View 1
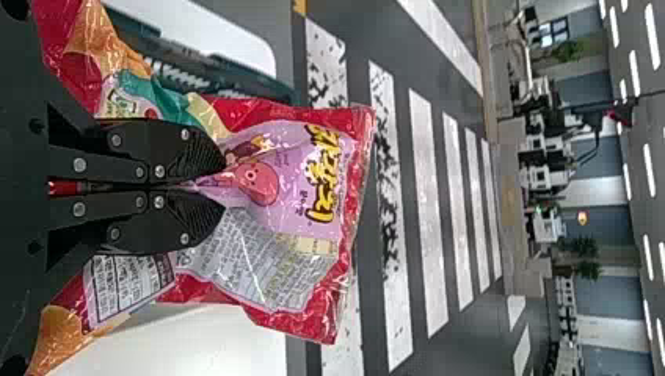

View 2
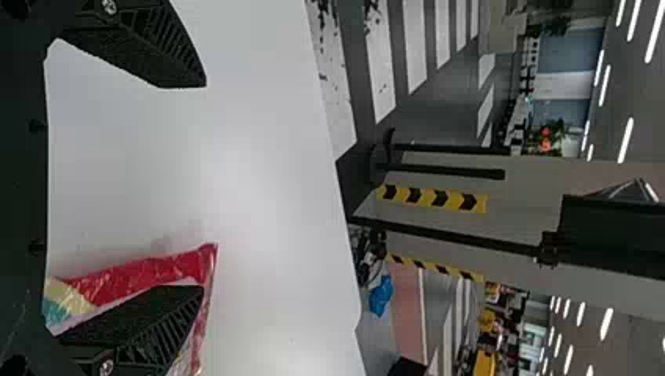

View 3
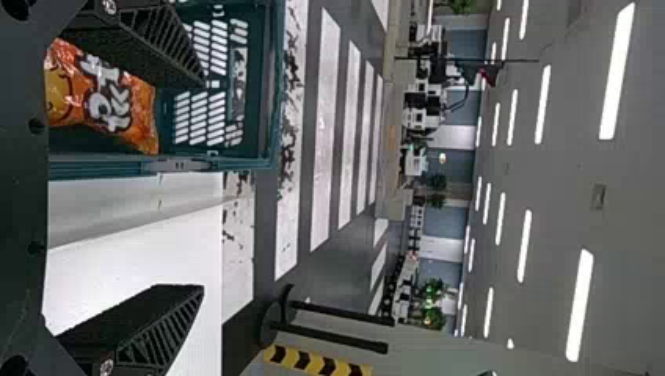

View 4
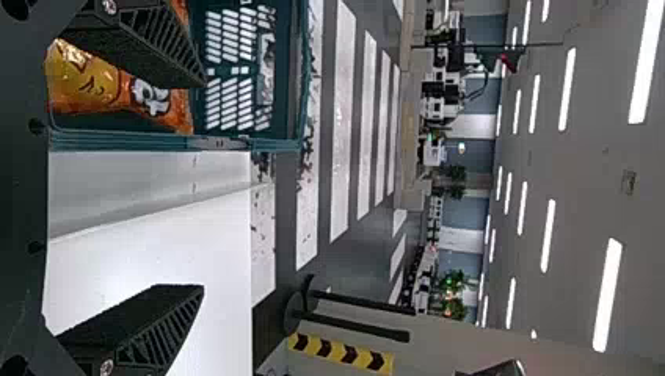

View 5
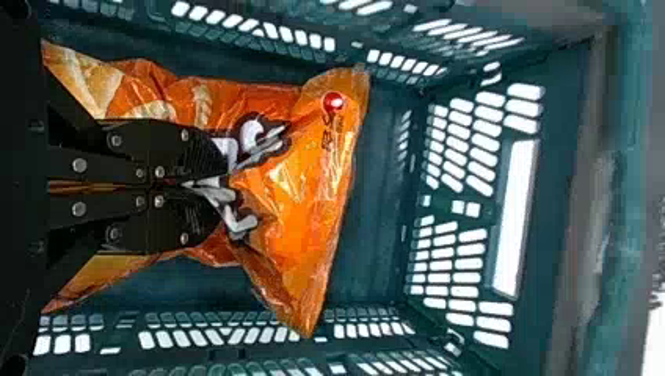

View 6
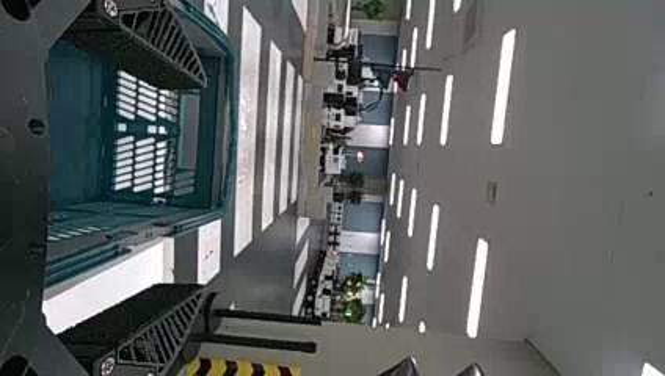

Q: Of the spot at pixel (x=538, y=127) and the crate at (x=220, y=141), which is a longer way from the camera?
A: Seen from the camera, of the spot at pixel (x=538, y=127) and the crate at (x=220, y=141) the further one is the spot at pixel (x=538, y=127).
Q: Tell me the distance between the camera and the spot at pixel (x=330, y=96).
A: The camera sees the spot at pixel (x=330, y=96) at a depth of 9.12 metres.
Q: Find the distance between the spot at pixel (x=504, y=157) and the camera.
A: As far as I can tell, the spot at pixel (x=504, y=157) is 3.74 metres from the camera.
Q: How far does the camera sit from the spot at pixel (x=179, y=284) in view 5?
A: The spot at pixel (x=179, y=284) in view 5 appears at a camera distance of 0.24 metres.
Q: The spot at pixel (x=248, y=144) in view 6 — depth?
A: The distance from the camera to the spot at pixel (x=248, y=144) in view 6 is 3.36 metres.
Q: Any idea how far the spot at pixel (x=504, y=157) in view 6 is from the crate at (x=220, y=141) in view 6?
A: The 3D distance between the spot at pixel (x=504, y=157) in view 6 and the crate at (x=220, y=141) in view 6 comes to 3.92 metres.
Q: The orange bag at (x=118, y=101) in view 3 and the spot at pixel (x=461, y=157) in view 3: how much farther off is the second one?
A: Seen from the camera, the spot at pixel (x=461, y=157) in view 3 lies further off than the orange bag at (x=118, y=101) in view 3 by about 13.92 metres.
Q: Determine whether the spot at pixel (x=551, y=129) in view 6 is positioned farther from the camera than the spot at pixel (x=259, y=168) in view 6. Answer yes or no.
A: no
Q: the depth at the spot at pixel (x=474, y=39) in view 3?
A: Seen from the camera, the spot at pixel (x=474, y=39) in view 3 lies at a depth of 13.59 metres.
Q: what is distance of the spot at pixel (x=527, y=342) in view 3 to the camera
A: The spot at pixel (x=527, y=342) in view 3 lies at roughly 5.14 metres from the camera.
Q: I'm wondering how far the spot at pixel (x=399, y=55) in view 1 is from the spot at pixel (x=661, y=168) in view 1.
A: Measured in 3D, the distance from the spot at pixel (x=661, y=168) in view 1 to the spot at pixel (x=399, y=55) in view 1 is 7.67 metres.
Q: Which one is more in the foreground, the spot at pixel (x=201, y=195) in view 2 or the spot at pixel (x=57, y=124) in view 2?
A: Depth-wise, of the spot at pixel (x=201, y=195) in view 2 and the spot at pixel (x=57, y=124) in view 2, the nearer is the spot at pixel (x=57, y=124) in view 2.
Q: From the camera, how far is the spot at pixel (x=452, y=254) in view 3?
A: The estimated depth of the spot at pixel (x=452, y=254) in view 3 from the camera is 14.66 metres.
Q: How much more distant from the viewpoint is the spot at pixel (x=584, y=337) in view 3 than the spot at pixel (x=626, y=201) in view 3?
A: The spot at pixel (x=584, y=337) in view 3 is more remote from the camera than the spot at pixel (x=626, y=201) in view 3 by 0.48 metres.
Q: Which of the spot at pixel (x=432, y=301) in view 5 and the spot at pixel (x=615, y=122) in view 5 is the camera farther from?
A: Comparing how far the spot at pixel (x=432, y=301) in view 5 and the spot at pixel (x=615, y=122) in view 5 are from the camera, the farther is the spot at pixel (x=432, y=301) in view 5.
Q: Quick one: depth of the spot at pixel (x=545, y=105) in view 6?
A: The distance between the lens and the spot at pixel (x=545, y=105) in view 6 is 3.01 metres.
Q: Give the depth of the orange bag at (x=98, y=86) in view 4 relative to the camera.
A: The estimated depth of the orange bag at (x=98, y=86) in view 4 from the camera is 0.27 metres.
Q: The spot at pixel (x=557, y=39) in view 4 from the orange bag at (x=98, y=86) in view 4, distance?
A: The distance separating the spot at pixel (x=557, y=39) in view 4 and the orange bag at (x=98, y=86) in view 4 is roughly 7.71 metres.
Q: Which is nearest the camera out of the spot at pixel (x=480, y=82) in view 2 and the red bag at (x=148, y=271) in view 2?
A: When the spot at pixel (x=480, y=82) in view 2 and the red bag at (x=148, y=271) in view 2 are compared by distance to the camera, the closer is the red bag at (x=148, y=271) in view 2.
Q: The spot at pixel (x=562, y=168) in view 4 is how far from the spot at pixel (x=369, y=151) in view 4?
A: Measured point to point, the spot at pixel (x=369, y=151) in view 4 and the spot at pixel (x=562, y=168) in view 4 are 3.32 metres apart.
